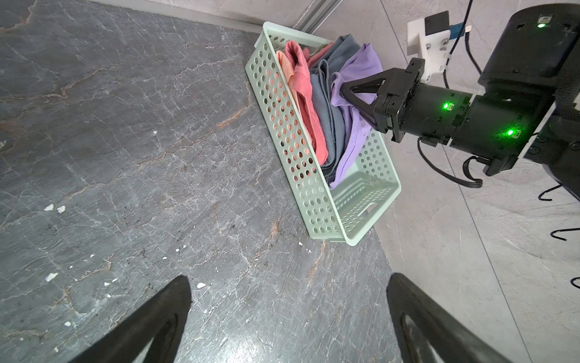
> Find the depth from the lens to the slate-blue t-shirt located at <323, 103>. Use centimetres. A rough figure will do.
Approx. 30 centimetres.
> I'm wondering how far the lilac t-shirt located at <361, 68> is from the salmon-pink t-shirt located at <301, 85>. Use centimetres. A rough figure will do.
Approx. 18 centimetres.
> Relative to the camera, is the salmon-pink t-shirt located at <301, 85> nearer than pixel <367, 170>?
Yes.
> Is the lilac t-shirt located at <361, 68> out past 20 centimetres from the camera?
Yes.
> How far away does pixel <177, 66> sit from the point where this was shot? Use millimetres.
Approx. 286 millimetres.
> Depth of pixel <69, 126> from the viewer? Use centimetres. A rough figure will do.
Approx. 20 centimetres.
